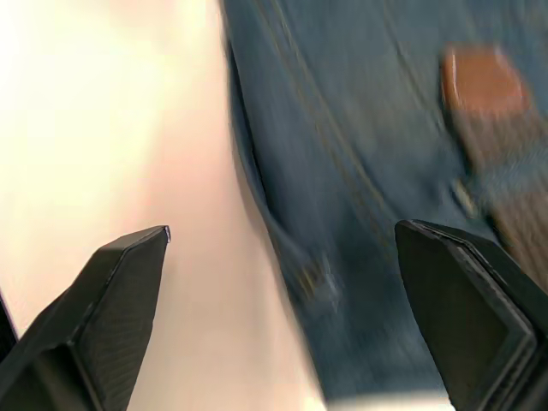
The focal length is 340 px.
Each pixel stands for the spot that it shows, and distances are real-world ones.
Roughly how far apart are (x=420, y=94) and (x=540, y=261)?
2.93 inches

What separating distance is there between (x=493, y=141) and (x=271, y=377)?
0.114 metres

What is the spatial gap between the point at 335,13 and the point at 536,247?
0.122 meters

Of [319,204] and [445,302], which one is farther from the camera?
[319,204]

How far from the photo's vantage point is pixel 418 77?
0.453ft

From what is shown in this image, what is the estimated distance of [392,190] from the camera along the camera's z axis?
0.395 feet

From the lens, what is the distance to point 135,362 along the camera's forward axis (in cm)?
7.6

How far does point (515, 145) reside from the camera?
0.398ft

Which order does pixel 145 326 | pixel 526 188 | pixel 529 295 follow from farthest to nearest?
pixel 526 188 > pixel 145 326 > pixel 529 295

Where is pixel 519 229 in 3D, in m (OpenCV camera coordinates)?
(0.083, 0.009, 0.112)

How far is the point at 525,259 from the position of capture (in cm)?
10.8

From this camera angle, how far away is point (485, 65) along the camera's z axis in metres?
0.135

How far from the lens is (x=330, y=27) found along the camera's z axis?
0.146 meters

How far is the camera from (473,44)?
13.9cm

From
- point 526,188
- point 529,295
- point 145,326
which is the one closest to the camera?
point 529,295

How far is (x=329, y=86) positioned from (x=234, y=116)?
41mm

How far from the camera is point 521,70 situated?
0.442 feet

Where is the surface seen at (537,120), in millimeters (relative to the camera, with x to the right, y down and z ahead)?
(99, -31, 125)

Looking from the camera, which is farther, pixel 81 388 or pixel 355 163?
pixel 355 163

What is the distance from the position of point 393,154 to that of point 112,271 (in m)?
0.103

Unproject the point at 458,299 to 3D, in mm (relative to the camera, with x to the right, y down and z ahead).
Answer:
(38, 20, 68)

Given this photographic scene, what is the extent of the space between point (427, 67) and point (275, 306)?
0.376ft
